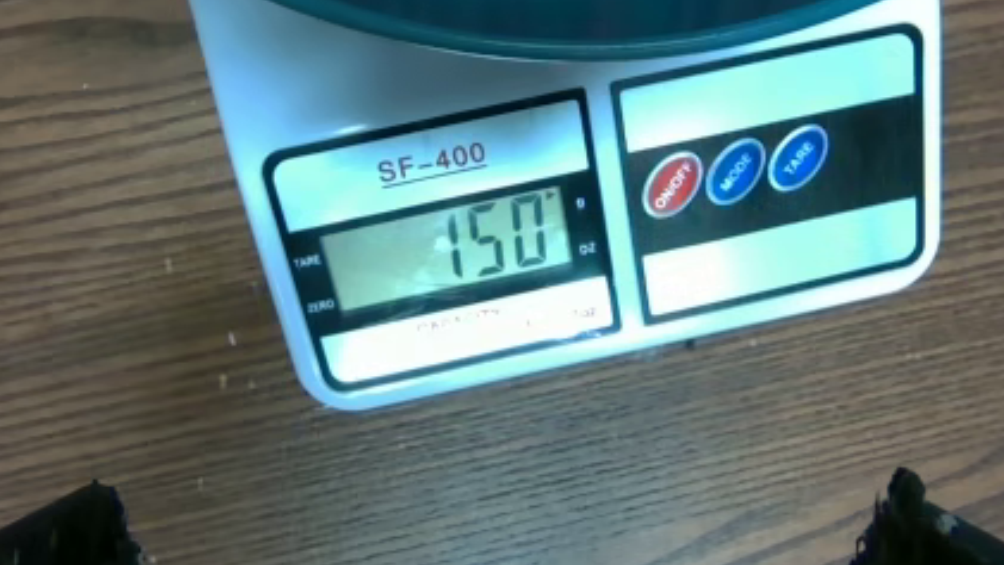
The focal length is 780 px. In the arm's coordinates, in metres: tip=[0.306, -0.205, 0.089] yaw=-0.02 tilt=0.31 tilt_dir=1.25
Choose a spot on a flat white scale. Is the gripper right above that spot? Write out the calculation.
Flat white scale: pixel (773, 268)
Spot straight below the gripper: (476, 346)
Error right in the picture: about 0.069 m
Error up in the picture: about 0.018 m
Picture right, in the arm's axes = (cos(yaw), sin(yaw)) = (cos(-0.02), sin(-0.02)) = (1.000, -0.020)
Picture up, in the arm's axes = (-sin(yaw), cos(yaw)) = (0.020, 1.000)
Move = error right * picture right + error up * picture up = 0.069 * (1.000, -0.020) + 0.018 * (0.020, 1.000) = (0.069, 0.017) m
Goal = tip + move = (0.306, -0.205) + (0.069, 0.017) = (0.375, -0.188) m
Length of the move = sqrt(0.069^2 + 0.017^2) = 0.071 m
Lined up (within 0.02 m)? 0.071 >= 0.02, so no
